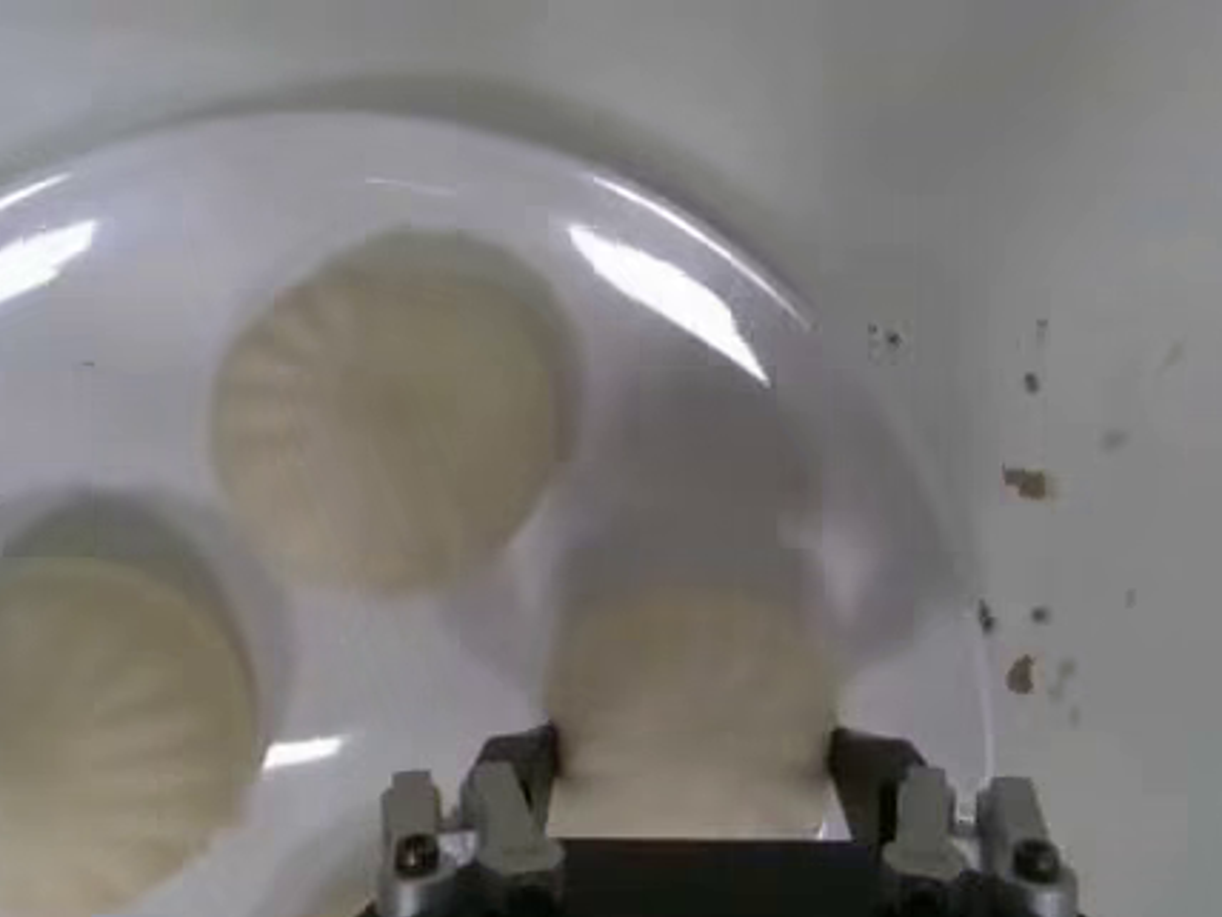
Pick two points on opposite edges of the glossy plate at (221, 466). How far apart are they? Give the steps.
Actual size: about 18.1 cm
Edges: (110, 150), (363, 867)
Size in pixels = sqrt((363 - 110)^2 + (867 - 150)^2) = 760 px
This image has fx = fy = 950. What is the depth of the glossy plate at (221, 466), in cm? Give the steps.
Depth = focal length * actual size / size in pixels = 950 * 18.1 / 760 = 22.6 cm
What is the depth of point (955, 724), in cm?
25.2
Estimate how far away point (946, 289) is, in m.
0.268
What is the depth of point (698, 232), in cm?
23.2
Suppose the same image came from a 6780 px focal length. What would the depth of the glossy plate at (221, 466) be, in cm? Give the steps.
Depth = focal length * actual size / size in pixels = 6780 * 18.1 / 760 = 161.5 cm
